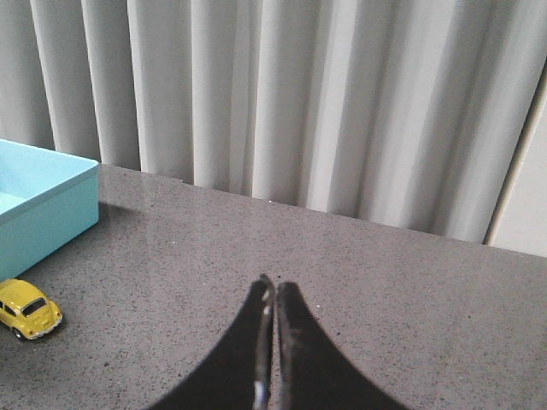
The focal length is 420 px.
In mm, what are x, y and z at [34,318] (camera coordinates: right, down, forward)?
(-261, 132, 455)

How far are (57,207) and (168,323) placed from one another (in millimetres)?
230

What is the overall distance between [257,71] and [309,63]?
89 millimetres

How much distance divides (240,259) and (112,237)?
201mm

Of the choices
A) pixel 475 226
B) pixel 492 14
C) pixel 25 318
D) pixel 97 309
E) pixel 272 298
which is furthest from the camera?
pixel 475 226

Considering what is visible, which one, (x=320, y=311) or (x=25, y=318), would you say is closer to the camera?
(x=25, y=318)

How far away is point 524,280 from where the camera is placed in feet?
2.039

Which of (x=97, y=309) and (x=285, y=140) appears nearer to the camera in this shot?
(x=97, y=309)

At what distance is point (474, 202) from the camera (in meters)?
0.688

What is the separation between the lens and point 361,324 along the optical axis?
0.519 metres

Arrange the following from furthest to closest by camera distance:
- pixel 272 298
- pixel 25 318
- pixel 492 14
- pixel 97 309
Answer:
pixel 492 14 → pixel 97 309 → pixel 25 318 → pixel 272 298

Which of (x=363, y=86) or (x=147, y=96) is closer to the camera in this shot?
(x=363, y=86)

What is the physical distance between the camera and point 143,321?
1.628 ft

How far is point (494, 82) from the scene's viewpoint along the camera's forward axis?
62.5cm

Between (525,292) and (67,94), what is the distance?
0.866m

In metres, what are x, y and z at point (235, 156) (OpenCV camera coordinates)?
(-0.080, -0.076, 0.807)

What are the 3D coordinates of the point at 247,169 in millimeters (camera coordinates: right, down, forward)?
(-57, -51, 808)

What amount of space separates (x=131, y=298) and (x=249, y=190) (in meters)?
0.350

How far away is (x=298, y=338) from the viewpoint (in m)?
0.082

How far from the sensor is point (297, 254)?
0.639 m

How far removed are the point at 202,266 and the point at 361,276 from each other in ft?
0.755

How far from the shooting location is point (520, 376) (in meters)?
0.465

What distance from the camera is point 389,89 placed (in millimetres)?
679
